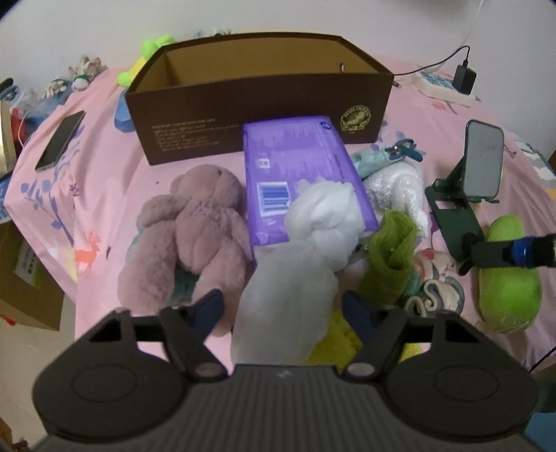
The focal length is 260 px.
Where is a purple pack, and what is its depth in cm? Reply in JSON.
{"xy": [298, 163], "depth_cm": 22.5}
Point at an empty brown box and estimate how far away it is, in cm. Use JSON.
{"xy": [261, 101], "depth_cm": 24.8}
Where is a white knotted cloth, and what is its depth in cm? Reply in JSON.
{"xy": [306, 243], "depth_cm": 15.2}
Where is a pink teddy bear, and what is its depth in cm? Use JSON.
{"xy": [195, 222], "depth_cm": 18.4}
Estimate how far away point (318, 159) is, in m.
0.23
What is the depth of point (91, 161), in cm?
32.2
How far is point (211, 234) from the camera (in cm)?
18.6
